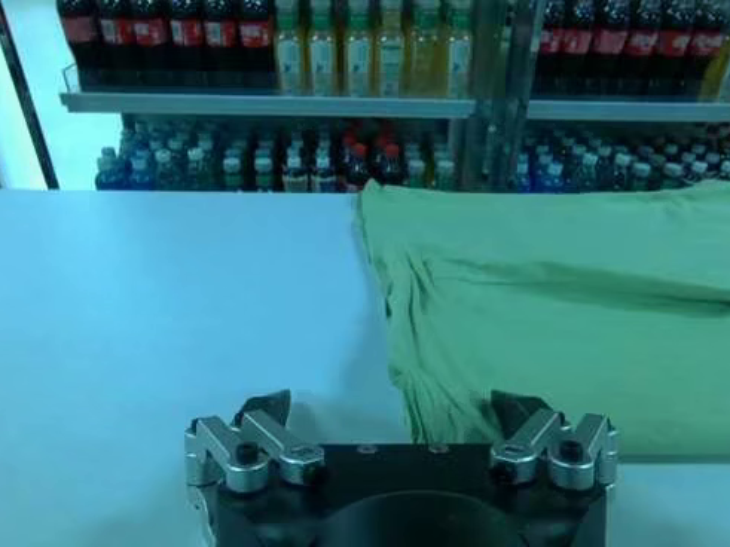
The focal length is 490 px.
> From this vantage point, how far off is point (473,113)?
107.3 centimetres
> Distance of point (45,247) relative to point (72,124)?
150.5 centimetres
> What's the z-distance of point (336,95) from the camera?
106.3 centimetres
> In three-dimensional space, how far apart are point (336,95) and point (115,278)?
85.0 centimetres
> Camera distance of point (449,149)?
126.6 centimetres
